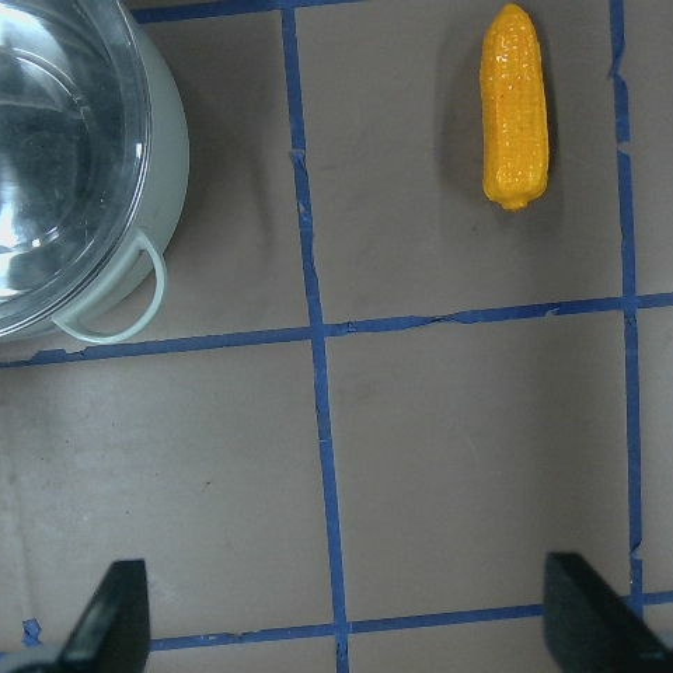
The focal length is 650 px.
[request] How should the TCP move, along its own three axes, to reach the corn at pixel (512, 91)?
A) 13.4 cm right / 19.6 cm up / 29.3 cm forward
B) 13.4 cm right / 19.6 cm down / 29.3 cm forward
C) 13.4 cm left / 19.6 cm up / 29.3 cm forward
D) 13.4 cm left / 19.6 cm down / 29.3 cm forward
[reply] A
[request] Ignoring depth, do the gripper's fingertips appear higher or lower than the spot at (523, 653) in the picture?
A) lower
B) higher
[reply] B
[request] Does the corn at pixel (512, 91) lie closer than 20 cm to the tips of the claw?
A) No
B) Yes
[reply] A
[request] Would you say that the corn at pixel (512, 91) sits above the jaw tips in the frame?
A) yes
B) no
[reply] A
